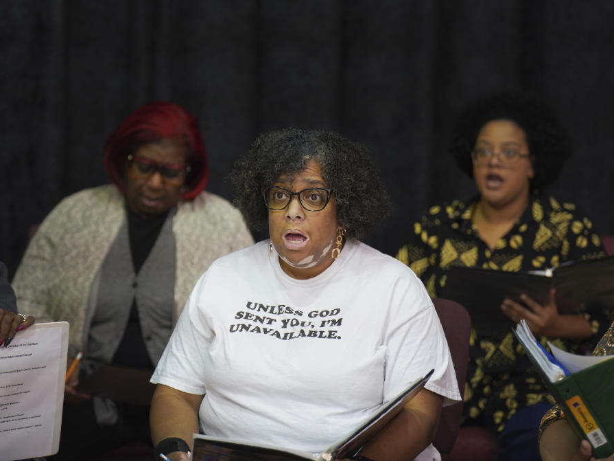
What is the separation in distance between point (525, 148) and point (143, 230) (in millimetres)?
1489

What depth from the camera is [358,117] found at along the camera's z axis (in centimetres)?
723

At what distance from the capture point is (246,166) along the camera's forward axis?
431 centimetres

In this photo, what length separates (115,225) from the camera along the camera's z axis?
5907mm

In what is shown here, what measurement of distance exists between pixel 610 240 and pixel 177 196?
1.70 metres

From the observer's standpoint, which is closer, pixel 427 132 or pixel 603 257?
pixel 603 257

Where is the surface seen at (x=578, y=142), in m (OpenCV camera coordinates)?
(1.24, -0.40, 7.16)

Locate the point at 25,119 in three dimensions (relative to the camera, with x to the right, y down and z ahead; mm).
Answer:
(-1223, -479, 6806)

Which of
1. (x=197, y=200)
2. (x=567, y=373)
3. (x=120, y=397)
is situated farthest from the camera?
(x=197, y=200)

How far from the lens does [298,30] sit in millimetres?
7109

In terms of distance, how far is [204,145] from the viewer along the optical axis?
656cm

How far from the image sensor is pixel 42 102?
22.2ft

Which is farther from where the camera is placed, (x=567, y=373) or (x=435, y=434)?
(x=435, y=434)

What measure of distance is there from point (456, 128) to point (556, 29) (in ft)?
3.05

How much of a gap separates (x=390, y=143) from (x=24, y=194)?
167 centimetres

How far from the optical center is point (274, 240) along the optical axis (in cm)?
401

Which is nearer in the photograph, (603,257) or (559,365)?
(559,365)

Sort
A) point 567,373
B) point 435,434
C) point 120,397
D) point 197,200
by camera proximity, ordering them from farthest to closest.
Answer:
1. point 197,200
2. point 120,397
3. point 435,434
4. point 567,373

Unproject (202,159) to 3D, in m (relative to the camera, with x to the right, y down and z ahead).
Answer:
(-0.40, -0.27, 5.99)

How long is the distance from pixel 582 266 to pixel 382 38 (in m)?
2.41

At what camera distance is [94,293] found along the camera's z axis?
569cm

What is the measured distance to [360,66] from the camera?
283 inches

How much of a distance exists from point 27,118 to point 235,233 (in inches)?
52.5
